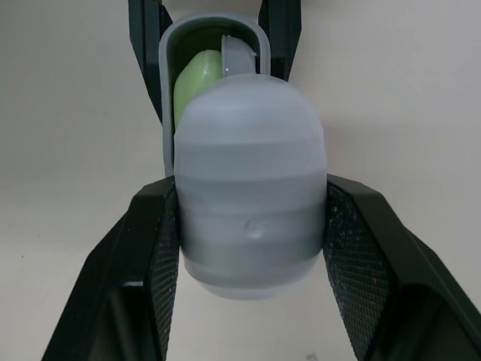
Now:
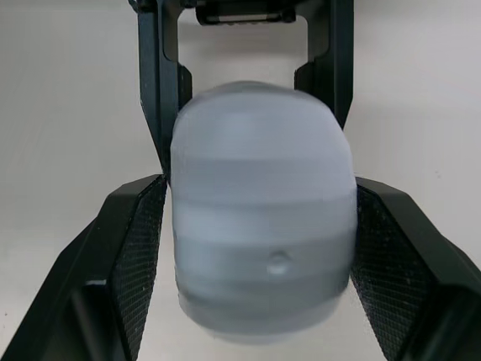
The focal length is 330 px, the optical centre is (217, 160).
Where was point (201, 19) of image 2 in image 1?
out of view
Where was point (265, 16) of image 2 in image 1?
out of view
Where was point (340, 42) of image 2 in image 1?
out of view
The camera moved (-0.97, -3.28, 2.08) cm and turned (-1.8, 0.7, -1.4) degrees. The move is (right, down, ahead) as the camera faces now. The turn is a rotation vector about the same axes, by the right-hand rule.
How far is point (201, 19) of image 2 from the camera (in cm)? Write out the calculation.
Same point in image 1: out of view, so can't triangulate
Depth by eye ≈ 13.2 cm
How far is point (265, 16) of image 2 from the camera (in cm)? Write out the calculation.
Same point in image 1: out of view, so can't triangulate
Depth by eye ≈ 12.7 cm
